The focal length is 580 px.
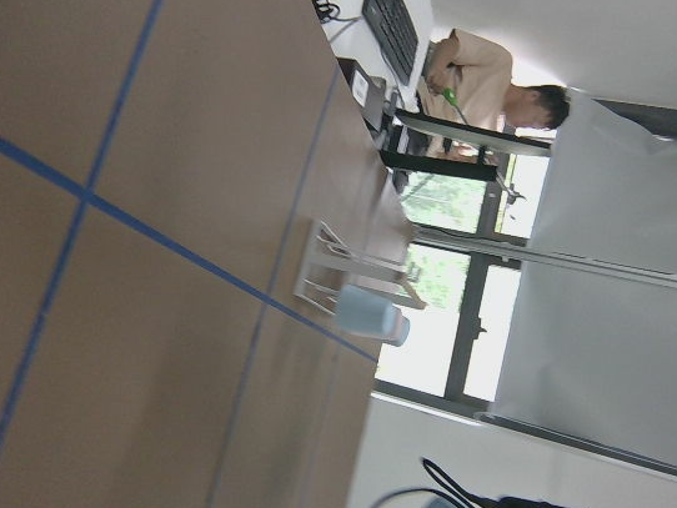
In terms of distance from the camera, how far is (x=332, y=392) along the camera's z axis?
4.157ft

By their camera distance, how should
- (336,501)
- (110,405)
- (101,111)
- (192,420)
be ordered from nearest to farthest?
1. (101,111)
2. (110,405)
3. (192,420)
4. (336,501)

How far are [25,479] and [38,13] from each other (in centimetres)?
37.5

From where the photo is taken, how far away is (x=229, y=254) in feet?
2.435

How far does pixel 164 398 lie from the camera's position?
2.195 feet

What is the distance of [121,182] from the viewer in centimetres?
53.9

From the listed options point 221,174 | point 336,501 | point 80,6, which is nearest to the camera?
point 80,6

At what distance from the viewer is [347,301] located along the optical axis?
3.059 ft

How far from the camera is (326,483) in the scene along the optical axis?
52.95 inches

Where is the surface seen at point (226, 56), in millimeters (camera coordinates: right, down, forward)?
(-124, -219, 652)

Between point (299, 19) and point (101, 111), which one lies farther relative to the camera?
point (299, 19)

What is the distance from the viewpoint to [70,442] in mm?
541

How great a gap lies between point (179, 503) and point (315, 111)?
58.3cm

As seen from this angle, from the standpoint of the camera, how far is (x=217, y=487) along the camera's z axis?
2.724ft

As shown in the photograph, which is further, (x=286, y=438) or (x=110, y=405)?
(x=286, y=438)

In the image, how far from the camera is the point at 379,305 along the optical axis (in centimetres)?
92.2

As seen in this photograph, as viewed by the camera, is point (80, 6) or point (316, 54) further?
point (316, 54)

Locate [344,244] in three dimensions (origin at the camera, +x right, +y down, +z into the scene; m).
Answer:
(0.011, -0.019, 1.126)

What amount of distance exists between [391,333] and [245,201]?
38.0cm

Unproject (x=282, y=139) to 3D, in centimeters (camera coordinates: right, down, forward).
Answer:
(-7.8, -16.1, 82.1)

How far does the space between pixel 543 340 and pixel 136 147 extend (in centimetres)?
253.2

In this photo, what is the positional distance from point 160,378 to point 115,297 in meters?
0.135

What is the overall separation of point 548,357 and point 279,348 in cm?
209.9
